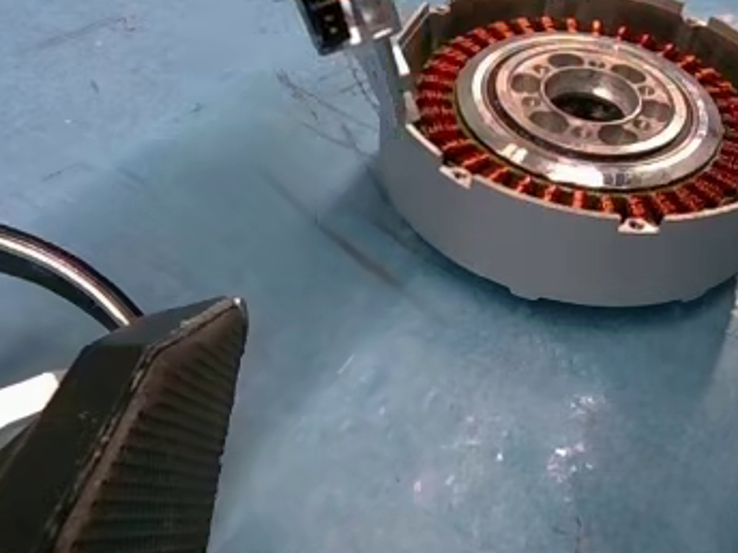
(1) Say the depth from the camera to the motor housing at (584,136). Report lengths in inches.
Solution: 6.9 inches
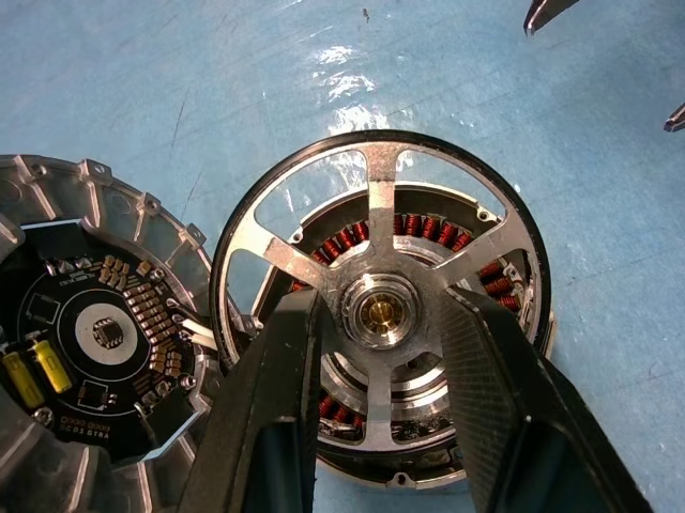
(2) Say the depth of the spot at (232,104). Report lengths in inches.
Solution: 9.4 inches
